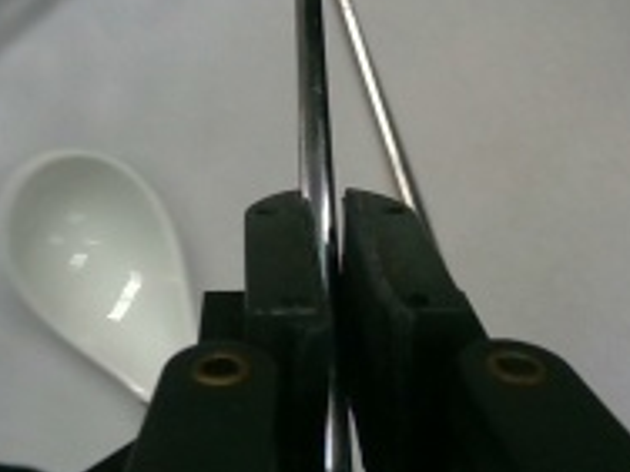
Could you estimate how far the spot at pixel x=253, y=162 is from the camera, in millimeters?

215 millimeters

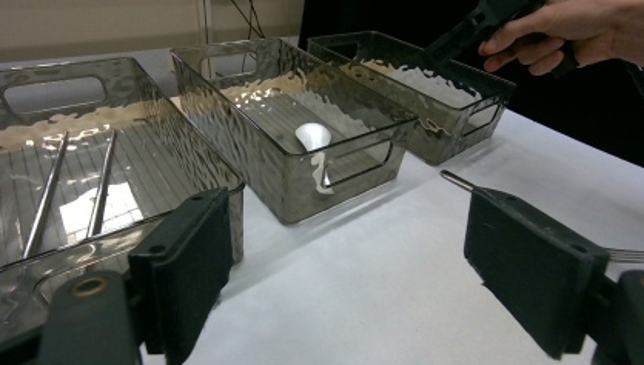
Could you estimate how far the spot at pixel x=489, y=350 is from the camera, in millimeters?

229 millimeters

